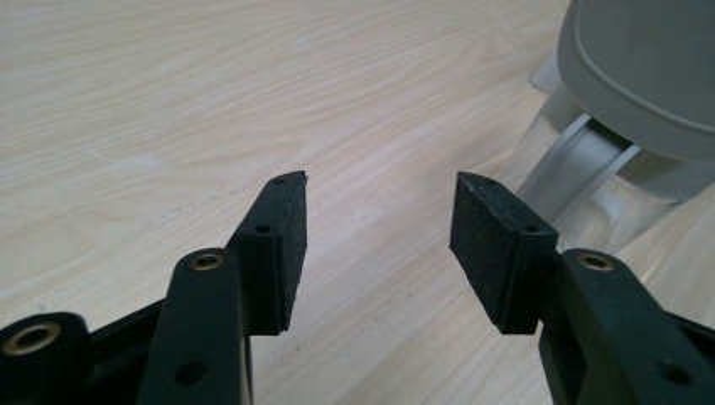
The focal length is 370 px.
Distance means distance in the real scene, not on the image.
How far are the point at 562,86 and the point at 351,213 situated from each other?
120mm

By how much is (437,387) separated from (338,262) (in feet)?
0.24

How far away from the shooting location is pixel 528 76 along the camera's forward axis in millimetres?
328

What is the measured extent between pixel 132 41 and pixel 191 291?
29.5 cm

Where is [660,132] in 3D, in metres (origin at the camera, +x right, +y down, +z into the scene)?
(0.098, -0.023, 0.118)

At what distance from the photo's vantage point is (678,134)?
4.49 inches

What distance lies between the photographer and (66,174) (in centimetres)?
19.8

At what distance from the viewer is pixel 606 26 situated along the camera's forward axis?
0.382ft

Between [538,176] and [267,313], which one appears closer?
[267,313]

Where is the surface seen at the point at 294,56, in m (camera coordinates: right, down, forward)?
(-0.052, -0.119, 0.297)

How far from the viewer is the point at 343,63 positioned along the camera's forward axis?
11.81 inches

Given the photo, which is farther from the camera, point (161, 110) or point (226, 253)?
point (161, 110)

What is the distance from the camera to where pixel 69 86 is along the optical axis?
24.1 centimetres

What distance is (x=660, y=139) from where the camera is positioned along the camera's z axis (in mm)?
118

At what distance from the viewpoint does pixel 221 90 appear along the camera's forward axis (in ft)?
0.85

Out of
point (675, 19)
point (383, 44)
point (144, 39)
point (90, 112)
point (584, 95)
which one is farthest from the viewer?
point (383, 44)

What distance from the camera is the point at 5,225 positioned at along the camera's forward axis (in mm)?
175

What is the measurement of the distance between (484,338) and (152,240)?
168mm

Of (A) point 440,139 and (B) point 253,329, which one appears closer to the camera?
(B) point 253,329

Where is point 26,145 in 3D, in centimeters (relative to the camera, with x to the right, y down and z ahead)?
(-18.8, -3.2, 20.6)

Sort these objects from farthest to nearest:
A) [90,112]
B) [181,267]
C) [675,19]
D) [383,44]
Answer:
[383,44] → [90,112] → [675,19] → [181,267]

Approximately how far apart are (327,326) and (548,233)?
0.12m

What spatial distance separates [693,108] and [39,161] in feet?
0.96
